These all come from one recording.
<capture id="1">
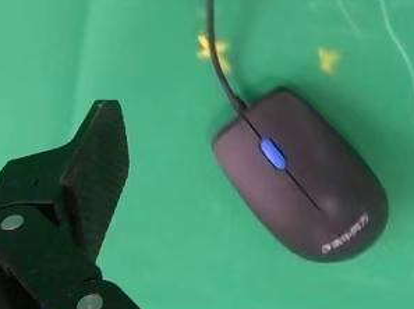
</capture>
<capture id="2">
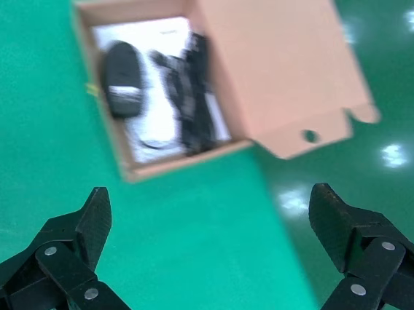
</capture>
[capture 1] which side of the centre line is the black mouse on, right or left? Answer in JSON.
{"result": "right"}
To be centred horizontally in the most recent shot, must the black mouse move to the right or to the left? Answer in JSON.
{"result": "right"}
